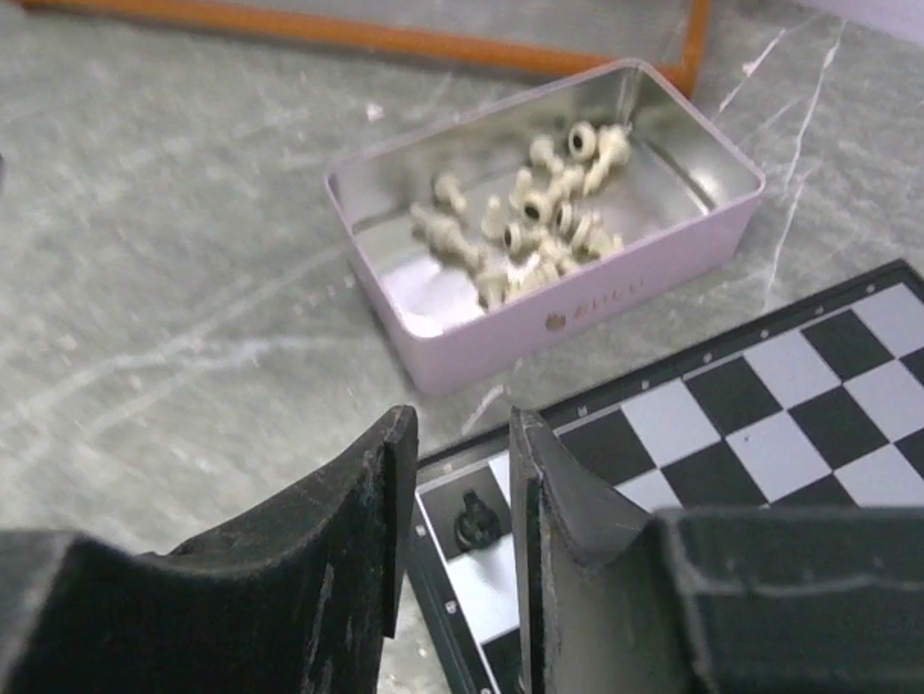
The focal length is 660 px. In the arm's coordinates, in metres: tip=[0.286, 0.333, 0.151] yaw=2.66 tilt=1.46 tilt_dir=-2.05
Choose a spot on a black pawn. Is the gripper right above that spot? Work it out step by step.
Black pawn: at (478, 528)
Spot straight below the gripper: (481, 573)
Error right in the image ≈ -0.002 m
Error up in the image ≈ 0.017 m
Image right, in the arm's axes = (cos(yaw), sin(yaw)) = (cos(2.66), sin(2.66)) = (-0.886, 0.463)
Image up, in the arm's axes = (-sin(yaw), cos(yaw)) = (-0.463, -0.886)
Move = error right × image right + error up × image up = -0.002 × (-0.886, 0.463) + 0.017 × (-0.463, -0.886) = (-0.006, -0.016) m
New position = tip + move = (0.286, 0.333) + (-0.006, -0.016) = (0.280, 0.317) m
Length of the move = √((-0.006)² + (-0.016)²) = 0.017 m
Lined up (within 0.02 m)? 0.017 < 0.02, so yes
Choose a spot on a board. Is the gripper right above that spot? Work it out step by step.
Board: at (850, 403)
Spot straight below the gripper: (481, 573)
Error right in the image ≈ 0.161 m
Error up in the image ≈ 0.072 m
Image right, in the arm's axes = (cos(yaw), sin(yaw)) = (cos(2.66), sin(2.66)) = (-0.886, 0.463)
Image up, in the arm's axes = (-sin(yaw), cos(yaw)) = (-0.463, -0.886)
Move = error right × image right + error up × image up = 0.161 × (-0.886, 0.463) + 0.072 × (-0.463, -0.886) = (-0.176, 0.011) m
New position = tip + move = (0.286, 0.333) + (-0.176, 0.011) = (0.110, 0.344) m
Length of the move = √((-0.176)² + 0.011²) = 0.176 m
Lined up (within 0.02 m)? 0.176 ≥ 0.02, so no
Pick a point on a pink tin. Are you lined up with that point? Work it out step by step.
Pink tin: at (676, 202)
Spot straight below the gripper: (481, 573)
Error right in the image ≈ 0.107 m
Error up in the image ≈ 0.205 m
Image right, in the arm's axes = (cos(yaw), sin(yaw)) = (cos(2.66), sin(2.66)) = (-0.886, 0.463)
Image up, in the arm's axes = (-sin(yaw), cos(yaw)) = (-0.463, -0.886)
Move = error right × image right + error up × image up = 0.107 × (-0.886, 0.463) + 0.205 × (-0.463, -0.886) = (-0.190, -0.132) m
New position = tip + move = (0.286, 0.333) + (-0.190, -0.132) = (0.096, 0.201) m
Length of the move = √((-0.190)² + (-0.132)²) = 0.231 m
Lined up (within 0.02 m)? 0.231 ≥ 0.02, so no
